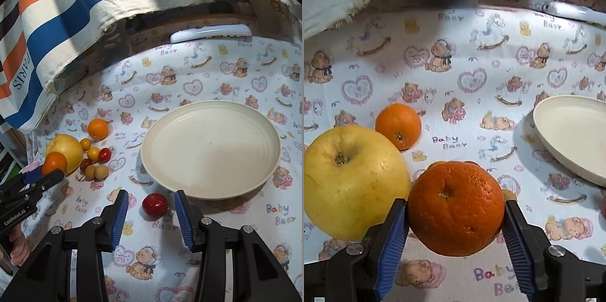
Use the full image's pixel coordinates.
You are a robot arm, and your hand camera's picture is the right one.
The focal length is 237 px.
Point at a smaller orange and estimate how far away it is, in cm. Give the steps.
Location: (398, 125)
Endpoints: (382, 109), (418, 139)
Size in pixels = √((418 − 382)² + (139 − 109)²) = 47 px
Real size ≈ 5.0 cm
Distance = focal length × real size ÷ size in pixels = 237 × 5.0 ÷ 47 = 25.2 cm
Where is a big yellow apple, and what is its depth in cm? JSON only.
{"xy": [351, 178], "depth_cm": 13.2}
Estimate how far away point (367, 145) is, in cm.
15.1
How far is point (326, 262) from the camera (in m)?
0.073
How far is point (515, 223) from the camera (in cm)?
9.8
